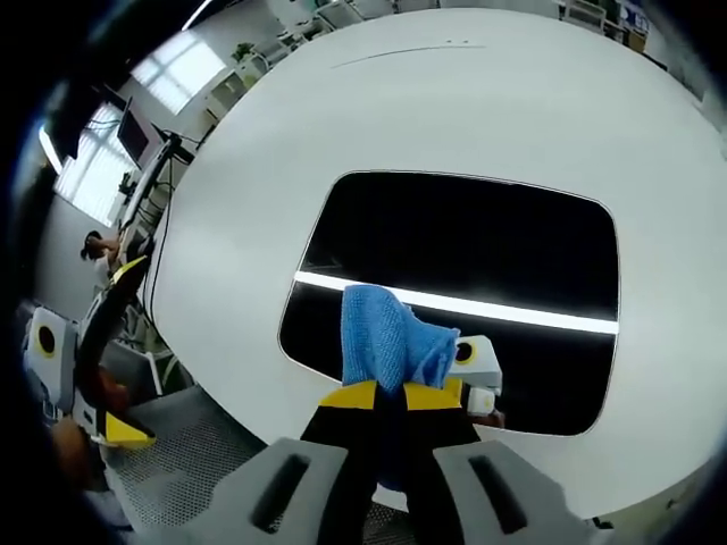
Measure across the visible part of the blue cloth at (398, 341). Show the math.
Actual size ≈ 5.8 cm
Edges: (340, 332), (455, 351)
Apparent size = √((455 − 340)² + (351 − 332)²) = 117 px
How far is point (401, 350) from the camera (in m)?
0.107
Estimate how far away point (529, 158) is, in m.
0.147
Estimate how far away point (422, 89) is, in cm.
22.0
